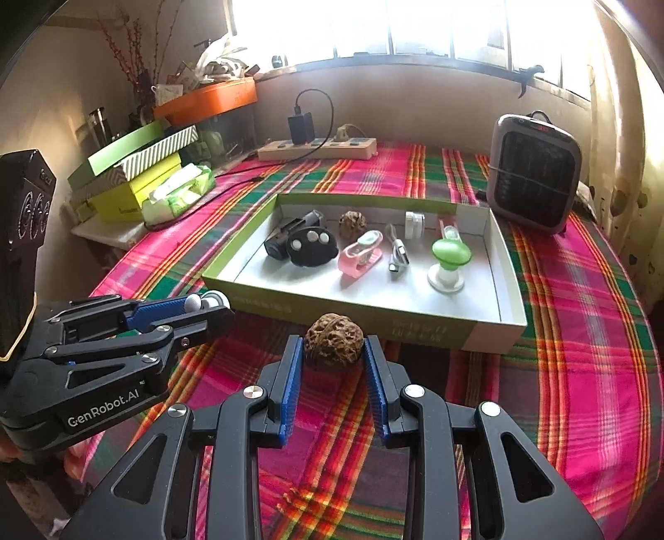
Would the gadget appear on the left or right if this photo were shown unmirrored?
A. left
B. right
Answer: A
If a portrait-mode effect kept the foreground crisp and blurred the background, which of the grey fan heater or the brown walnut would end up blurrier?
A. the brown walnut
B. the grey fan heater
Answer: B
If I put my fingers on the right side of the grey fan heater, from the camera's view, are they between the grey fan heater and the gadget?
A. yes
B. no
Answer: B
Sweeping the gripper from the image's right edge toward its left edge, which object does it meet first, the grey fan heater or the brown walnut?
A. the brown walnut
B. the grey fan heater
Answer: B
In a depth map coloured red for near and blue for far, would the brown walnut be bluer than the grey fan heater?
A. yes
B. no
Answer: B
